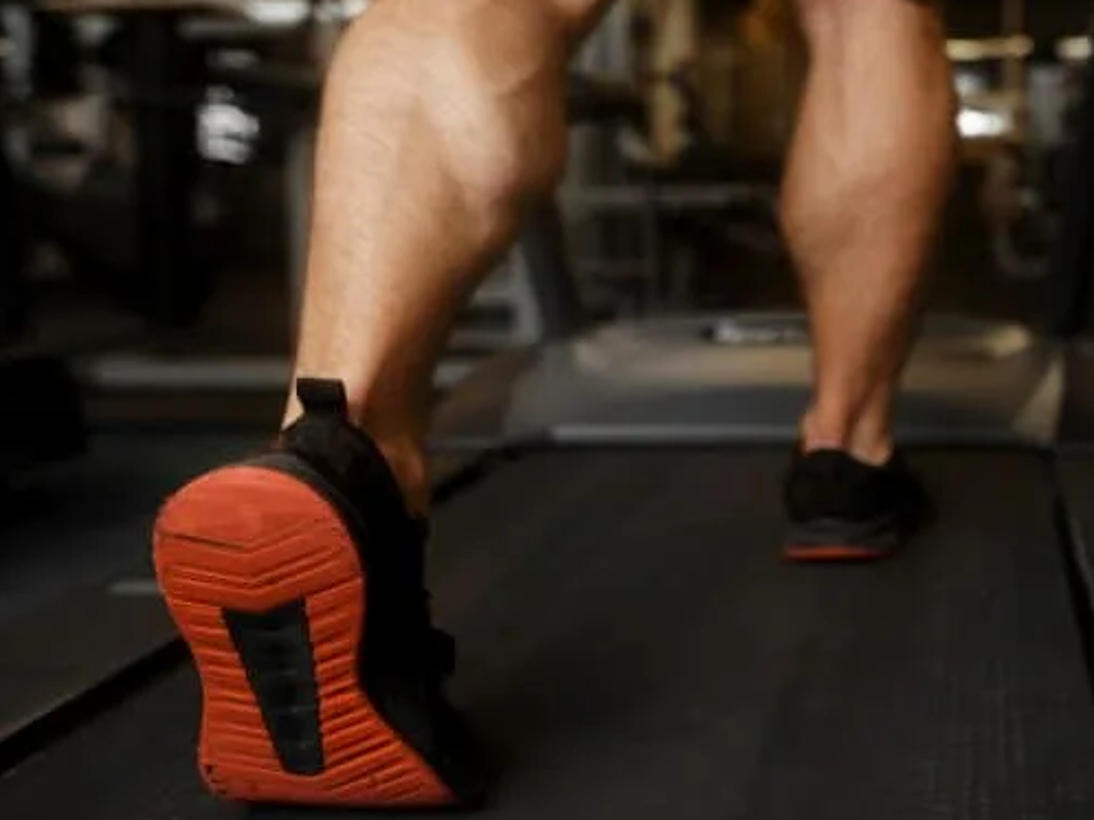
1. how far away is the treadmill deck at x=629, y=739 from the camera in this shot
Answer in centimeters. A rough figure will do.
About 131 cm from the camera.
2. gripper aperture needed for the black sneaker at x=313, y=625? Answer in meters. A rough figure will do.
Approximately 0.12 m.
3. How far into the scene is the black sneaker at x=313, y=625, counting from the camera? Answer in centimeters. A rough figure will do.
Somewhere near 114 cm.
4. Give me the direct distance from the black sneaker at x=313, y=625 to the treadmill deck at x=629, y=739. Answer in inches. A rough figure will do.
About 9 in, straight-line.
